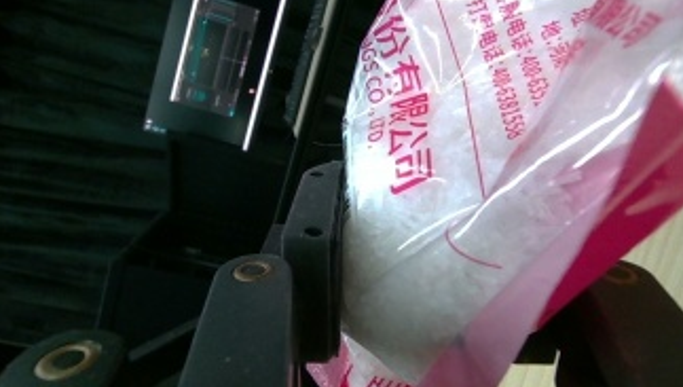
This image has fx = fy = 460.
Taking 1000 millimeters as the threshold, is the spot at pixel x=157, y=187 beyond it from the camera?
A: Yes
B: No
A
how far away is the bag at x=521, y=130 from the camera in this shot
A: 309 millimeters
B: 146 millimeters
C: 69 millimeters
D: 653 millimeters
C
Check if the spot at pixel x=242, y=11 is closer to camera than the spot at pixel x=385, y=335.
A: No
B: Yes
A
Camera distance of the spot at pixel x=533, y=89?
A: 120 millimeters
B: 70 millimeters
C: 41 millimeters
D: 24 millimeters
B
